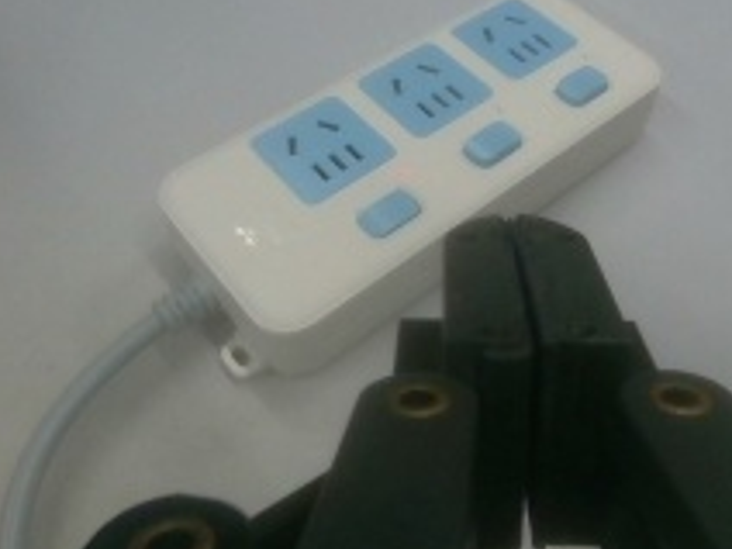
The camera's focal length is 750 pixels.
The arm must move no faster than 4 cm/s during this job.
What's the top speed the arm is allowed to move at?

4 cm/s

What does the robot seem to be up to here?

Reaching toward a power strip

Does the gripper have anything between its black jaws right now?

Nothing, the jaws are closed

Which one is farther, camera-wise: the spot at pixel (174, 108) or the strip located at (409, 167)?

spot at pixel (174, 108)

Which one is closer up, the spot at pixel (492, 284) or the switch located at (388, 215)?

spot at pixel (492, 284)

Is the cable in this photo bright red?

No, the cable is a pale grey colour.

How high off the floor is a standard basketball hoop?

A standard basketball hoop is 10 feet, or about 3.05 metres, above the floor.

